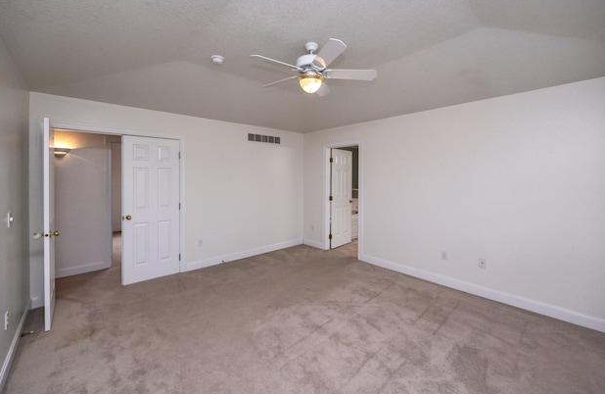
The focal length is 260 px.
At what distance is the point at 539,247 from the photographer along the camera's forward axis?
2910 mm

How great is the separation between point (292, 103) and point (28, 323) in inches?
159

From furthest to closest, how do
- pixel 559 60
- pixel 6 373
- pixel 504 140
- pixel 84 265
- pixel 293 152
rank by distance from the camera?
pixel 293 152 > pixel 84 265 > pixel 504 140 > pixel 559 60 > pixel 6 373

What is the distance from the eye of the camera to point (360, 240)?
4.72 meters

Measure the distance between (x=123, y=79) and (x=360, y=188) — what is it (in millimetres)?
3754

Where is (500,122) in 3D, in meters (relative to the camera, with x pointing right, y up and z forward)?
(2.43, 0.92, 3.12)

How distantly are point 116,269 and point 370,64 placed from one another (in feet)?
16.2

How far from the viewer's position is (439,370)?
2.03 metres

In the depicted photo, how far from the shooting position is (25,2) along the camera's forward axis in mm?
1636

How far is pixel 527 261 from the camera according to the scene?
118 inches

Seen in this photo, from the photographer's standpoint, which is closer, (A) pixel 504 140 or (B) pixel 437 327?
(B) pixel 437 327

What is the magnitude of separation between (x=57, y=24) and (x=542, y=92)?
4569 millimetres

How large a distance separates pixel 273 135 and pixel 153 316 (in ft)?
12.0

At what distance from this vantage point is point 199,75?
9.59ft

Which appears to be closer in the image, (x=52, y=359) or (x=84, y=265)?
(x=52, y=359)

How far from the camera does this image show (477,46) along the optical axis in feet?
7.53

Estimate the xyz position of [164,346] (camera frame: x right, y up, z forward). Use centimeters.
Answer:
(-125, -135, 233)

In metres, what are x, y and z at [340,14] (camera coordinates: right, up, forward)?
(0.27, 1.33, 1.86)

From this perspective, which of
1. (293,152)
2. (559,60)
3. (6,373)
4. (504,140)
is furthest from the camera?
(293,152)

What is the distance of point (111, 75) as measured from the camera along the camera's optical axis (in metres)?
2.75

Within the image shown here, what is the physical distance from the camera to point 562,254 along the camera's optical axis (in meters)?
2.78

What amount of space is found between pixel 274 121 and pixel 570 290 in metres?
4.58

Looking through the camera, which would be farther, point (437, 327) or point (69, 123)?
point (69, 123)
